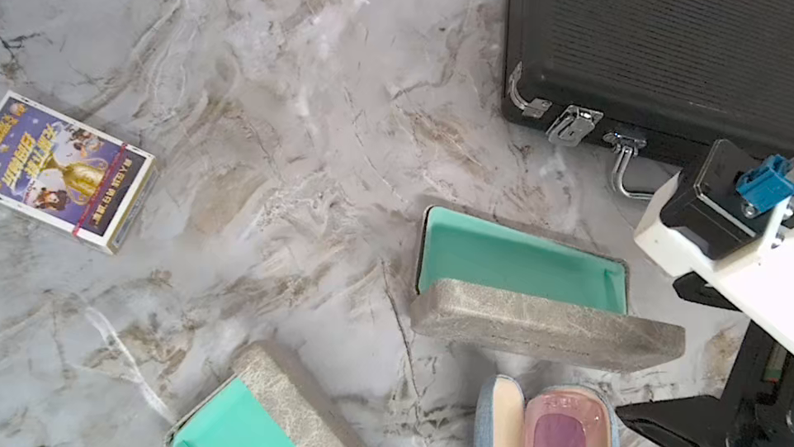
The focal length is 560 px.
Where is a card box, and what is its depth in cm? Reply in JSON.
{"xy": [54, 168], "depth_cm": 32.2}
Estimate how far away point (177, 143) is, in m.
0.364
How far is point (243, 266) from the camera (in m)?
0.355
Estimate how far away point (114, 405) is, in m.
0.316
